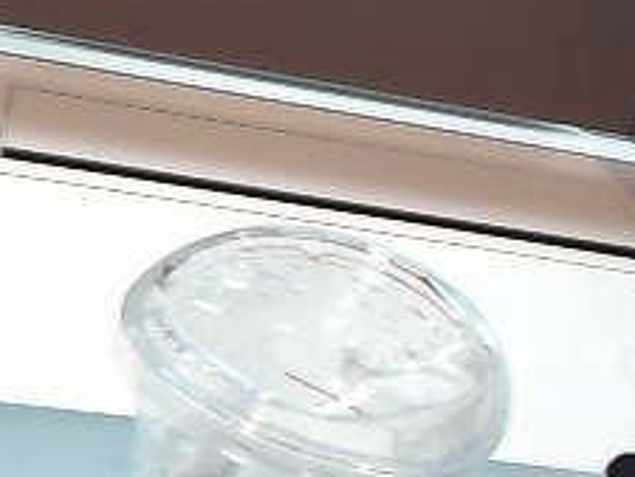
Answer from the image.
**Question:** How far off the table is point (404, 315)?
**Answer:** It's 14.1 centimeters up.

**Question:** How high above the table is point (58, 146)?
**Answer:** Its height is 0.0 centimeters.

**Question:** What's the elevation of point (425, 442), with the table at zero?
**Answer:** It's 13.7 centimeters up.

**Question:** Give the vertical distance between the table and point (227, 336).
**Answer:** Its height is 14.0 centimeters.

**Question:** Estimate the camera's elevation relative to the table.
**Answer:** The camera is at 29.8 centimeters.

